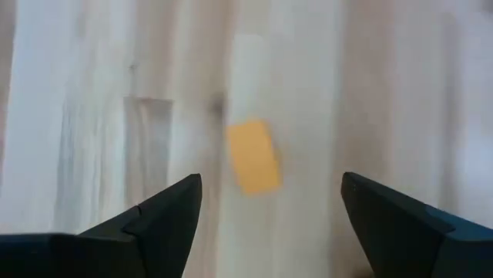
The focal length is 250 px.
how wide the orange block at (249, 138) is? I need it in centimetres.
3.3 cm.
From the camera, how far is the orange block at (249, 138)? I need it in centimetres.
19.9 cm.
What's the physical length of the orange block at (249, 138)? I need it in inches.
2.2 in.
